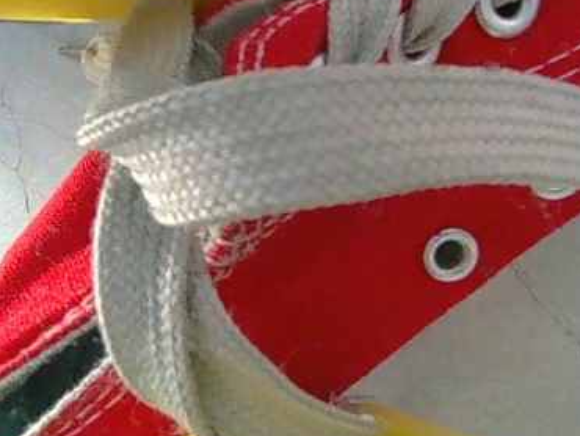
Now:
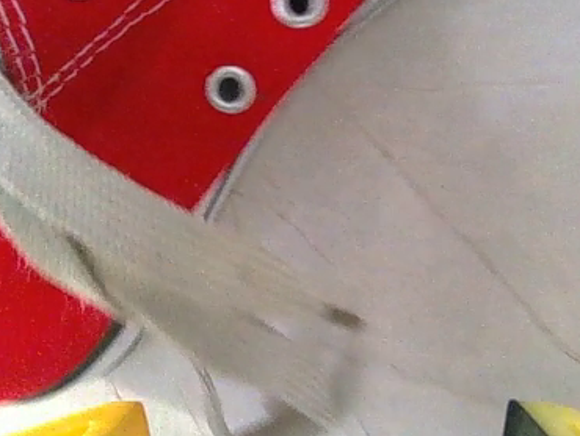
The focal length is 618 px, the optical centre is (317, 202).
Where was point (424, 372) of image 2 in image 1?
out of view
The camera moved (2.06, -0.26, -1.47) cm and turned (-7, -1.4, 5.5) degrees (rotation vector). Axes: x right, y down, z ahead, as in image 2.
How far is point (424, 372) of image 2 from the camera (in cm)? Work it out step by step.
In image 1: out of view, so can't triangulate
Estimated depth ≈ 14.1 cm
